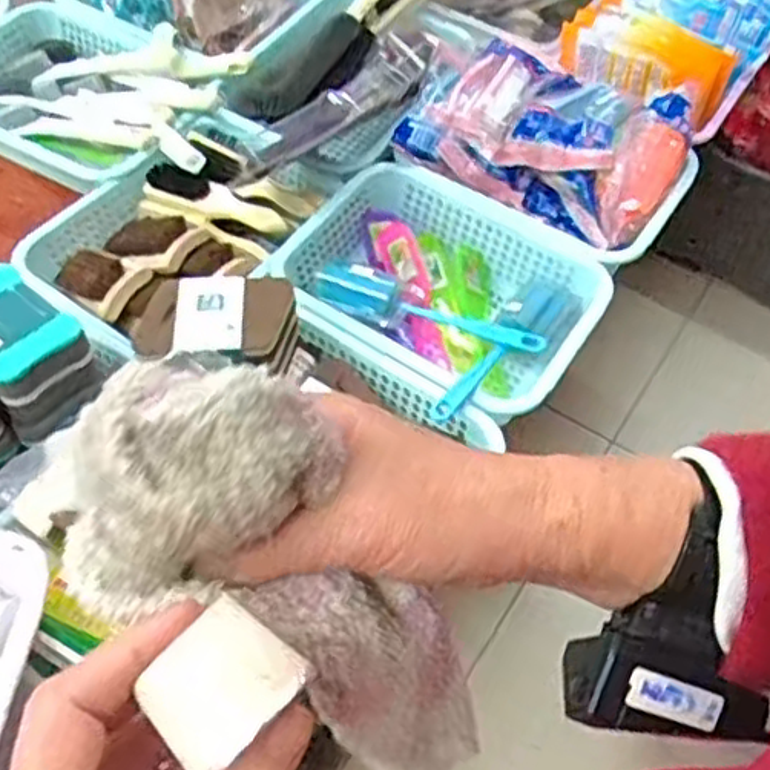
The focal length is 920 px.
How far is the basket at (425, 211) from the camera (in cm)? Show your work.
Edge pixels: (321, 206), (574, 358)
Real span: about 31.3 cm
Apparent span = sqrt((574 - 321)^2 + (358 - 206)^2) = 295 px
Distance from the camera = focal length * real span / apparent span = 920 * 31.3 / 295 = 97.6 cm
